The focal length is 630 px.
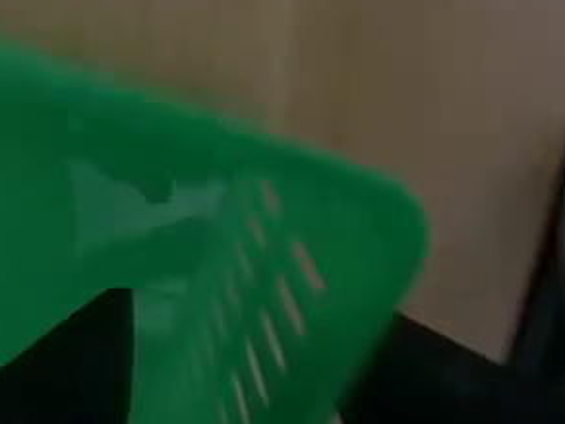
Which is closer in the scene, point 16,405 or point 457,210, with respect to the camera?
point 16,405

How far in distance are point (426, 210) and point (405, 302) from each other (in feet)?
0.085

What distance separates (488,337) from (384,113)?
2.72 inches

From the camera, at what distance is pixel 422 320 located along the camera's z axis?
0.170 meters

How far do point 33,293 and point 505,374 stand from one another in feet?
0.373

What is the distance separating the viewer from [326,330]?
0.103 meters

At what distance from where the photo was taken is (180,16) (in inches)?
5.13

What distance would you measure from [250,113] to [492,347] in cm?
9.1

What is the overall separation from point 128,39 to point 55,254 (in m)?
0.054

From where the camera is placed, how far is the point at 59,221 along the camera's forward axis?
0.142 m

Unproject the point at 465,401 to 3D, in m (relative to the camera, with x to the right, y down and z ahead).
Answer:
(0.019, 0.020, 0.070)

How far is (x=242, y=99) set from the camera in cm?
14.0

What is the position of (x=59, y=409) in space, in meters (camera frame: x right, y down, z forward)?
(-0.023, 0.020, 0.061)

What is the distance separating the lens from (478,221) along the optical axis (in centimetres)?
15.8

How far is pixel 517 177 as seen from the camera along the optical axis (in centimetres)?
15.2

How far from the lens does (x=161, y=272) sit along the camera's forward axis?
0.490ft

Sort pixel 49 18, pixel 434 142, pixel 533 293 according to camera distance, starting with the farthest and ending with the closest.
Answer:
pixel 533 293
pixel 434 142
pixel 49 18

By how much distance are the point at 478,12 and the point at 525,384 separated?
0.282 ft

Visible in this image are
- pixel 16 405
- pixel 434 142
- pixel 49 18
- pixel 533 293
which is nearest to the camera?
pixel 16 405

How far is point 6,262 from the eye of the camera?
0.145m

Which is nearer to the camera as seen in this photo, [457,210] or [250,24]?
[250,24]

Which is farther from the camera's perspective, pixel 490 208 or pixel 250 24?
pixel 490 208

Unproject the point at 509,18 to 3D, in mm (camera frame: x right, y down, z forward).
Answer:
(46, -40, 137)
